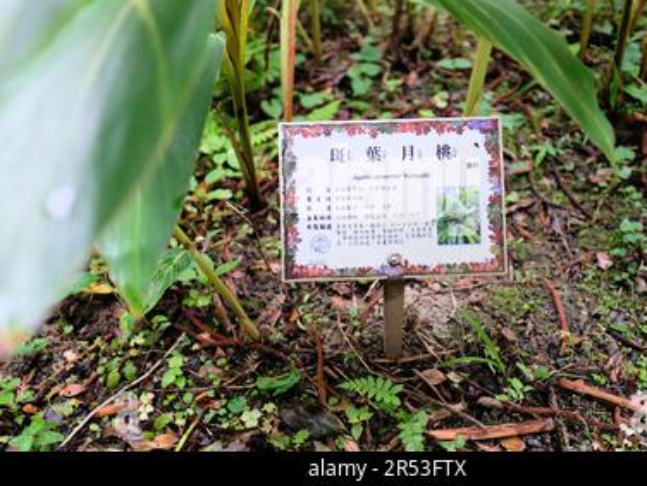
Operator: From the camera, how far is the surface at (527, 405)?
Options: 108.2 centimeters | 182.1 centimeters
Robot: 108.2 centimeters
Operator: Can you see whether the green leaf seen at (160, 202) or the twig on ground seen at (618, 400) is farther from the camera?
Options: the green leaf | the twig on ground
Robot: the twig on ground
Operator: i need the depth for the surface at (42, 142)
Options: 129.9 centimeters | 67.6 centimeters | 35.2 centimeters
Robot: 67.6 centimeters
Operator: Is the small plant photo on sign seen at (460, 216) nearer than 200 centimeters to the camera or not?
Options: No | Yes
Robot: Yes
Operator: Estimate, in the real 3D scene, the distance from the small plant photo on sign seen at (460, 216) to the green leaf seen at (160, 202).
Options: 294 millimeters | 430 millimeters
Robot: 294 millimeters
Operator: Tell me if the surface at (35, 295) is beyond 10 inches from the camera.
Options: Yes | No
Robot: Yes
